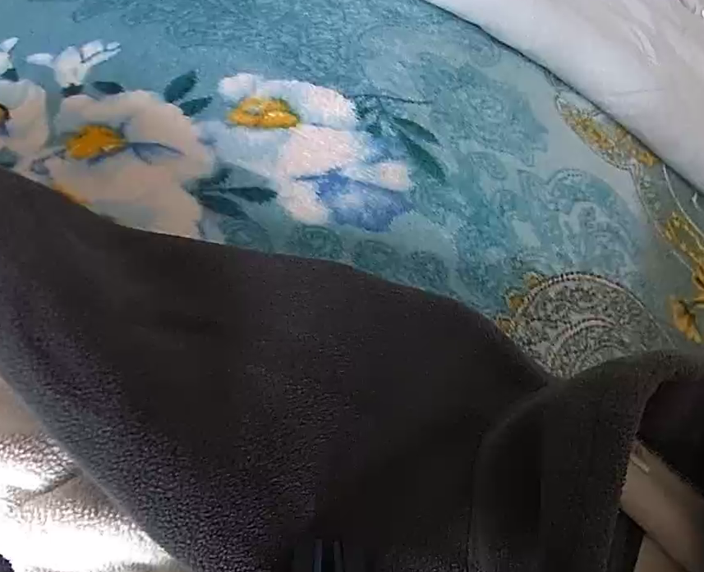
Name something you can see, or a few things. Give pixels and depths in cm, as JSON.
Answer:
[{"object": "teal floral blanket", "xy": [181, 36], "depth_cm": 22.7}]

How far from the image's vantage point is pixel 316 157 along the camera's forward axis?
21.2 cm

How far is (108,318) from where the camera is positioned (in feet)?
0.385

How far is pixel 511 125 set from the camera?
265 millimetres

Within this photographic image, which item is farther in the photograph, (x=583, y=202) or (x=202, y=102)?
(x=583, y=202)

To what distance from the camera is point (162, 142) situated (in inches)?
7.67

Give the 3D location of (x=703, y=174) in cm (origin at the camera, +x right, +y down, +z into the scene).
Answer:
(26.2, -10.1, 31.1)

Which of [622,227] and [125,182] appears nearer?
[125,182]

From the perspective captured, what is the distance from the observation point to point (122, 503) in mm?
100

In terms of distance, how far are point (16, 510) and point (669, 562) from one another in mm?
219

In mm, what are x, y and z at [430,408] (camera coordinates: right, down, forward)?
(23, 35, 142)

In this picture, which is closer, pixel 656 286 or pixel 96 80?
pixel 96 80

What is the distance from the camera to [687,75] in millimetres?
327

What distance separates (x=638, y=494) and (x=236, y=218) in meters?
0.177

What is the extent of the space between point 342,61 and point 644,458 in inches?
8.89

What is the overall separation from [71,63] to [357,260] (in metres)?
0.170

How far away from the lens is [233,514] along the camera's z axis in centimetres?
10.3

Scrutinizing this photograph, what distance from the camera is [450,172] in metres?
0.232
